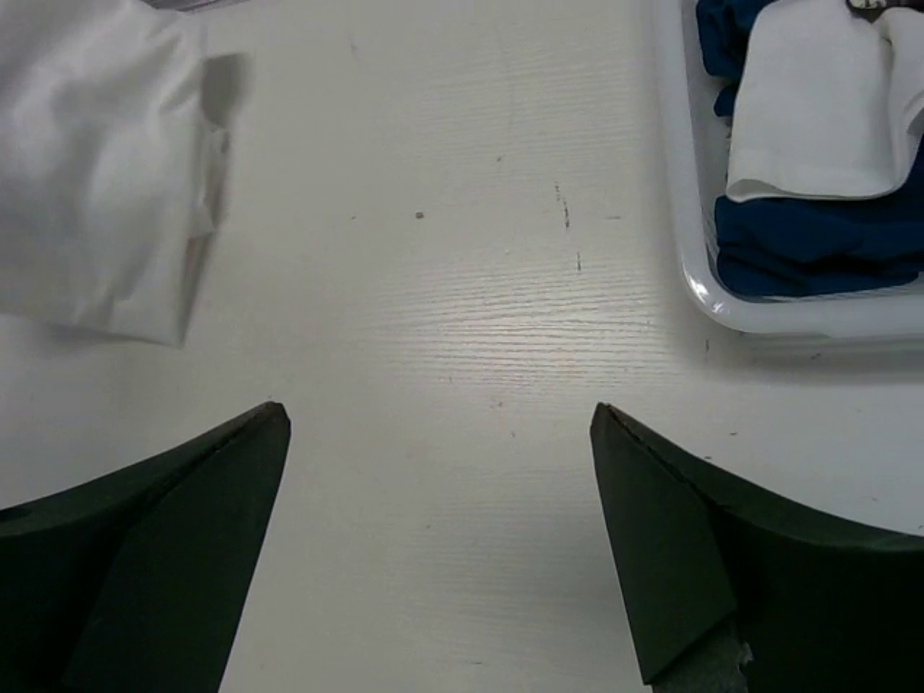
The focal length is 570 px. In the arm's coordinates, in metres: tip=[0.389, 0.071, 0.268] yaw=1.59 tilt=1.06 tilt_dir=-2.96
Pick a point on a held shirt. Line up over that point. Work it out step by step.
Held shirt: at (101, 173)
Where the gripper would land: (557, 431)
Error right in the image ~ -0.345 m
Error up in the image ~ 0.201 m
Image right, in the arm's axes = (cos(yaw), sin(yaw)) = (cos(1.59), sin(1.59)) = (-0.019, 1.000)
Image up, in the arm's axes = (-sin(yaw), cos(yaw)) = (-1.000, -0.019)
Move = error right * image right + error up * image up = -0.345 * (-0.019, 1.000) + 0.201 * (-1.000, -0.019) = (-0.194, -0.349) m
Goal = tip + move = (0.389, 0.071) + (-0.194, -0.349) = (0.195, -0.278) m
Distance to move = sqrt((-0.194)**2 + (-0.349)**2) = 0.399 m
Lined up to begin with (within 0.02 m)? 0.399 >= 0.02, so no
